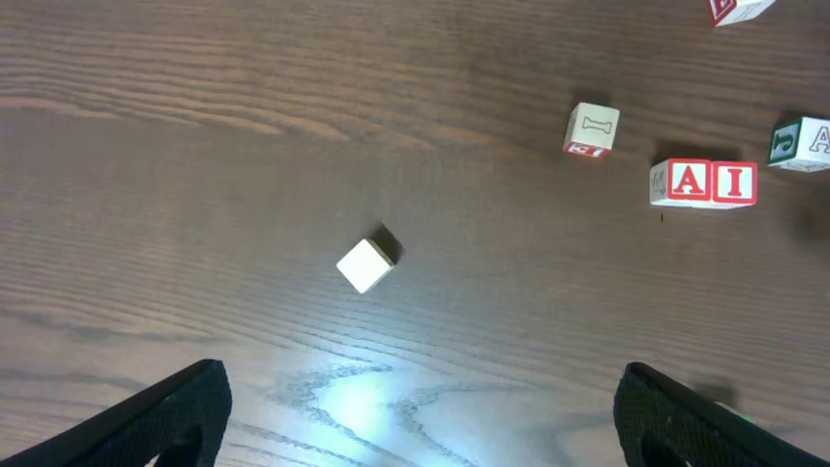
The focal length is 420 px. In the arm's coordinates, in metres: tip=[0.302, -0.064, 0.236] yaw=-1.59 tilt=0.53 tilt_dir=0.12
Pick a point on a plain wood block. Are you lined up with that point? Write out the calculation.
Plain wood block: at (365, 265)
Going straight down, the gripper lands at: (442, 298)
Offset right in the image: about -0.057 m
Offset up in the image: about 0.026 m
Image right, in the arm's axes = (cos(yaw), sin(yaw)) = (cos(-1.59), sin(-1.59)) = (-0.019, -1.000)
Image up, in the arm's axes = (-sin(yaw), cos(yaw)) = (1.000, -0.019)
Move = offset right * image right + offset up * image up = -0.057 * (-0.019, -1.000) + 0.026 * (1.000, -0.019) = (0.027, 0.057) m
Target = tip + move = (0.302, -0.064) + (0.027, 0.057) = (0.329, -0.007) m
Distance to move = sqrt(0.027^2 + 0.057^2) = 0.063 m
Lined up (within 0.02 m)? 0.063 >= 0.02, so no
